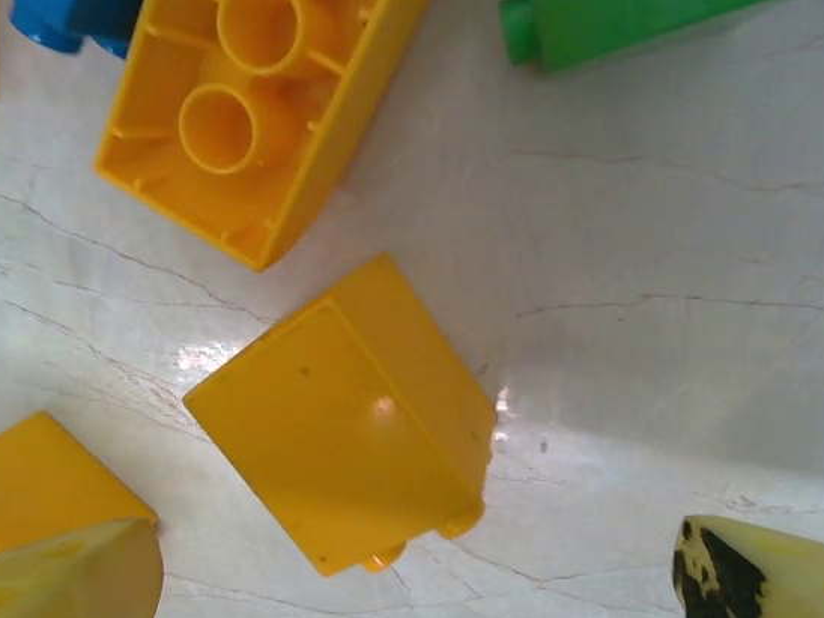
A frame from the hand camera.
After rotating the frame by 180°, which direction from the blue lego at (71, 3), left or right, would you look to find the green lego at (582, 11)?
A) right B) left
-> B
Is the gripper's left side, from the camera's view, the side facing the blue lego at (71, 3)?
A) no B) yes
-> B
